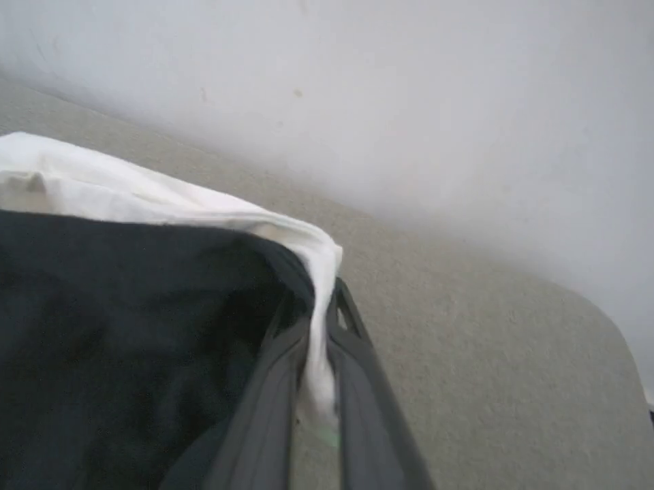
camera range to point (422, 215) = 46.5cm
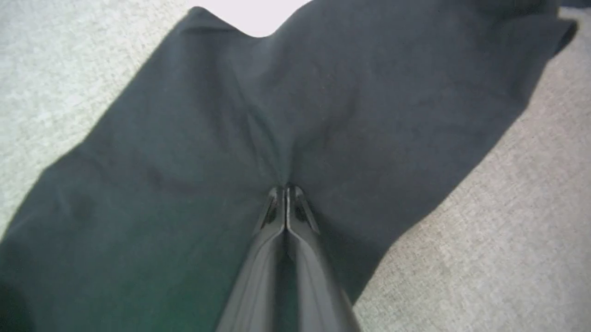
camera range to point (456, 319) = 10.1cm
